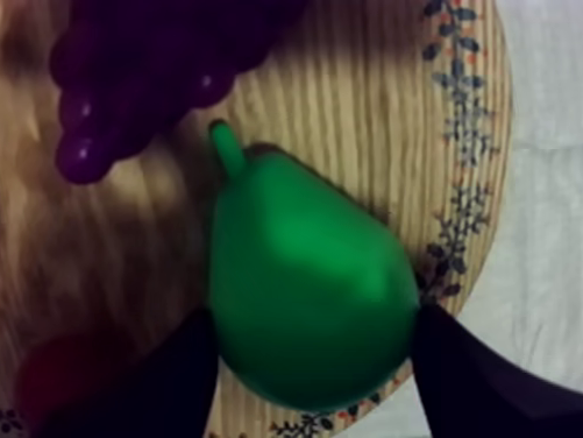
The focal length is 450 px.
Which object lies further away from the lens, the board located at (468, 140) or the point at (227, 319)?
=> board located at (468, 140)
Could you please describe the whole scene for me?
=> A shiny green toy pear lies on a round wooden board decorated with a border of dark leaves and small reddish dots, with two dark gripper fingers on either side of its lower part. A bunch of purple toy grapes is at the upper left, and a dark red rounded object is in shadow at the lower left. The board rests on a whitish cloth-like surface, visible on the right.
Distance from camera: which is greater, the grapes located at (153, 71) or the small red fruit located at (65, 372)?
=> small red fruit
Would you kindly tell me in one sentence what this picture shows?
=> The picture shows a green toy pear between two dark gripper fingers on a decorated wooden board, with purple toy grapes and a dark red rounded object nearby.
